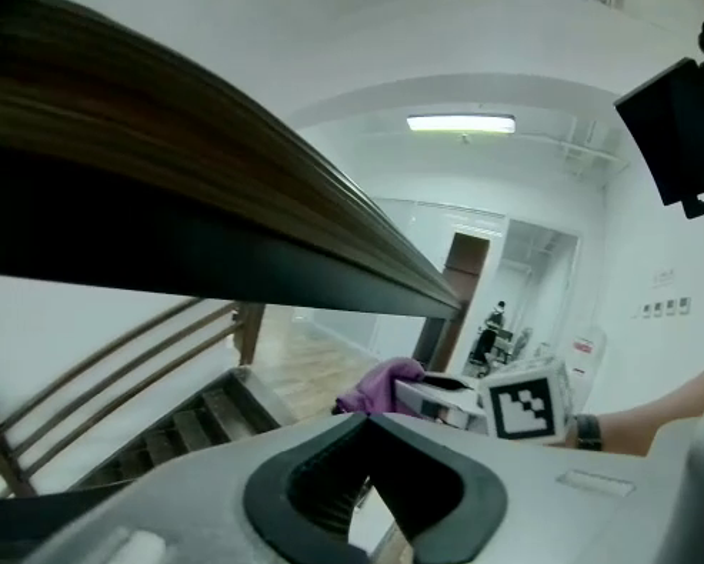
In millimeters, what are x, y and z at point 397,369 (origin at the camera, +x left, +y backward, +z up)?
(-60, -263, -114)

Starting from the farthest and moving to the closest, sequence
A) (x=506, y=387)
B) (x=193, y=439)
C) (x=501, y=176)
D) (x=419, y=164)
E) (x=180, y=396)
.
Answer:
1. (x=419, y=164)
2. (x=501, y=176)
3. (x=180, y=396)
4. (x=193, y=439)
5. (x=506, y=387)

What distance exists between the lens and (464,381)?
0.232 metres

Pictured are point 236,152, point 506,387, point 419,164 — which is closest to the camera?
point 236,152

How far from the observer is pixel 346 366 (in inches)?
90.30

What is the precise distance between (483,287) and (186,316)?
2943 millimetres

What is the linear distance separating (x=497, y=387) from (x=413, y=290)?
0.481ft

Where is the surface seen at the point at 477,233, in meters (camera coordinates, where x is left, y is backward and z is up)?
(-1.588, -2.506, 0.653)

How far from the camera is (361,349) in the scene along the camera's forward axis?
3.115 metres

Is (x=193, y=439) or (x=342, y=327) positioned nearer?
(x=193, y=439)

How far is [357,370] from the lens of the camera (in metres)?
2.262

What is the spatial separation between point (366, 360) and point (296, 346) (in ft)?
3.073

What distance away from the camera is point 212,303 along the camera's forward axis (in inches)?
54.17

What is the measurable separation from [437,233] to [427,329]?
254.5cm

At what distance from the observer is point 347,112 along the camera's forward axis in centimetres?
142.0

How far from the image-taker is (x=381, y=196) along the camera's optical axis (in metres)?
3.337

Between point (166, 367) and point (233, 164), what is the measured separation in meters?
1.705

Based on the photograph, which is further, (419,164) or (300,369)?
(419,164)

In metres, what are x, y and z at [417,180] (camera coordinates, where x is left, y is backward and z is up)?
(-0.953, -3.016, 1.521)

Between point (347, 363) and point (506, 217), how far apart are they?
264.9 cm

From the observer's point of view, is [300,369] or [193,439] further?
[300,369]

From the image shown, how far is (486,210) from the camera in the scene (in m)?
2.441

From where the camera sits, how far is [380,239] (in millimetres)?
155
